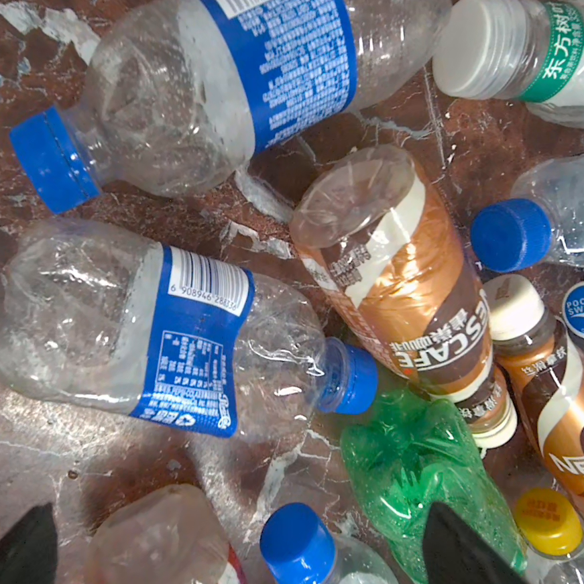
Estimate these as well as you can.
Q: Reading this image like a line of English text, which would you reach first, the blue-capped bottle at pixel x=296, y=40 or the green bottle at pixel x=412, y=456?
a) the green bottle
b) the blue-capped bottle
A: b) the blue-capped bottle
Q: If a tracker's offset is estimated x minus true x (rightward positive), and it put the estimate on the green bottle at pixel x=412, y=456 when the truth was the blue-capped bottle at pixel x=296, y=40, is the offset positive or negative?
a) negative
b) positive
A: b) positive
Q: If this photo were turned upside down, which would then appear lower in it: the green bottle at pixel x=412, y=456 or the blue cap at pixel x=55, y=166?
a) the blue cap
b) the green bottle
A: a) the blue cap
Q: If held right in front of the wrist camera, which would block more of the view, the blue cap at pixel x=55, y=166 or the blue-capped bottle at pixel x=296, y=40?
a) the blue-capped bottle
b) the blue cap
A: a) the blue-capped bottle
Q: To photograph it on a seamless paper sweep, which of the blue cap at pixel x=55, y=166 or the blue-capped bottle at pixel x=296, y=40 would need the shorter sheet?
a) the blue-capped bottle
b) the blue cap
A: b) the blue cap
